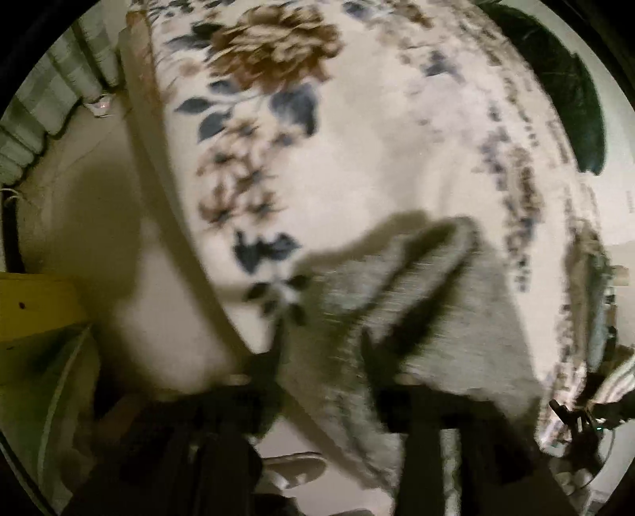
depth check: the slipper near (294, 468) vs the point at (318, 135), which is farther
slipper near (294, 468)
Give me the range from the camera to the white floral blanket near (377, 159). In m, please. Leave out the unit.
0.191
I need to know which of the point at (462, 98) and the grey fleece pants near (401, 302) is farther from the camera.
point at (462, 98)
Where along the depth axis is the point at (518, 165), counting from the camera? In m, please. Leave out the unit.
0.258
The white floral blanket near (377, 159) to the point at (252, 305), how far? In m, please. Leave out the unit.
0.161
